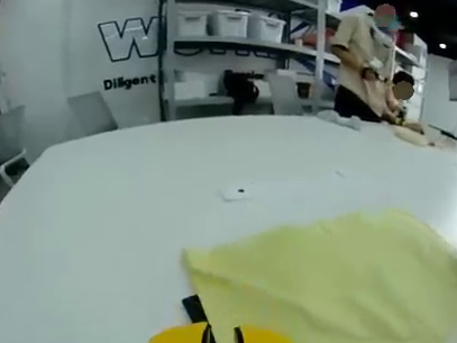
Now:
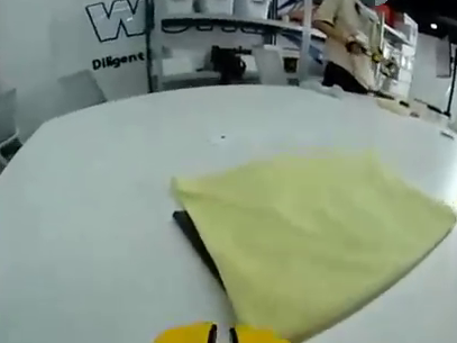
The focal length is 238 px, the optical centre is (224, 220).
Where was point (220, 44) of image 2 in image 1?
[233, 68]
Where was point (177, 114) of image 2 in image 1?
[188, 152]
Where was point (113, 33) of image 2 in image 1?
[126, 53]
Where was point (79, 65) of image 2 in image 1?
[90, 85]
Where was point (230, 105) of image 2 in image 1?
[245, 141]
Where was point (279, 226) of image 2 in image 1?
[304, 325]
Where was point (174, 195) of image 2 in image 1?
[184, 270]
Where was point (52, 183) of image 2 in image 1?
[46, 235]
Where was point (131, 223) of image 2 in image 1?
[132, 309]
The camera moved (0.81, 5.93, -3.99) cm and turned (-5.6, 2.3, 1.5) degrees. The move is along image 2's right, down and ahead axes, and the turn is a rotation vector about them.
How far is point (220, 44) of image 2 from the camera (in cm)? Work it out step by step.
Match in image 1: (233, 68)
Lens distortion: too large to triangulate
Depth by eye ≈ 216.0 cm
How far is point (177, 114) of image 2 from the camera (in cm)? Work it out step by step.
Match in image 1: (188, 152)
Lens distortion: too large to triangulate
Depth by eye ≈ 53.9 cm
